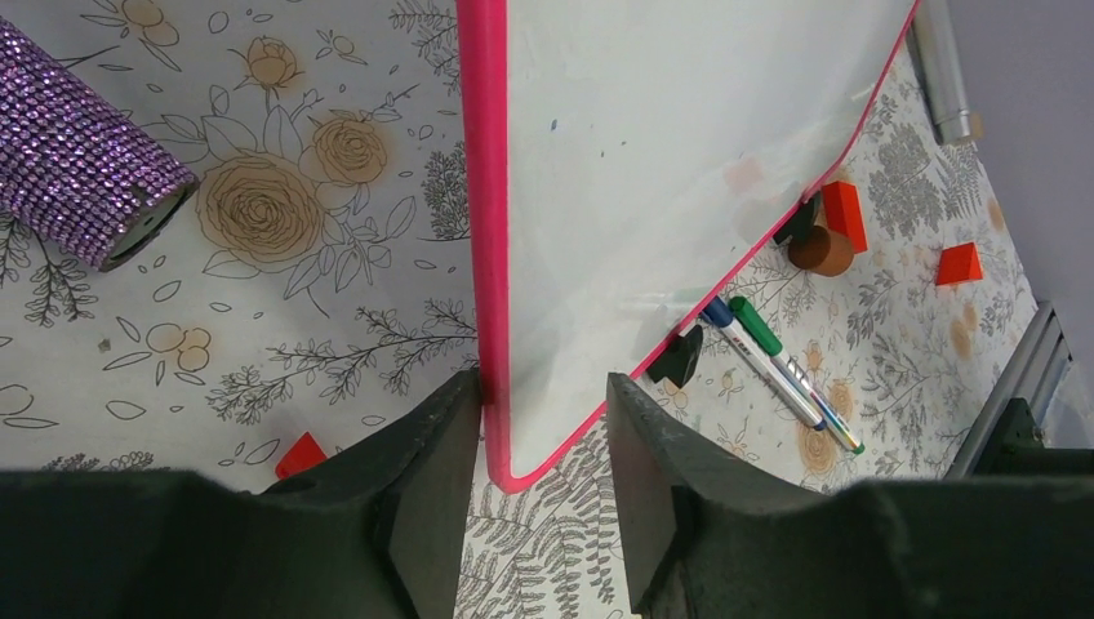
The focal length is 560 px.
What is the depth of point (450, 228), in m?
0.23
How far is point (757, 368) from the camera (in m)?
0.32
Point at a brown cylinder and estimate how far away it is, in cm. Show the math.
Position in the image: (822, 252)
Endpoints: (813, 272), (829, 231)
Apparent size = √((829 - 813)² + (272 - 231)²) = 44 px
True size ≈ 2.7 cm
Distance from the camera = focal length · true size / apparent size = 560 · 2.7 / 44 = 34.4 cm
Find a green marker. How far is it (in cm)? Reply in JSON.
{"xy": [742, 308], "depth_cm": 30.9}
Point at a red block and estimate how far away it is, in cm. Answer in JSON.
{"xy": [837, 192], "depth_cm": 39.4}
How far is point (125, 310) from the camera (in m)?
0.16
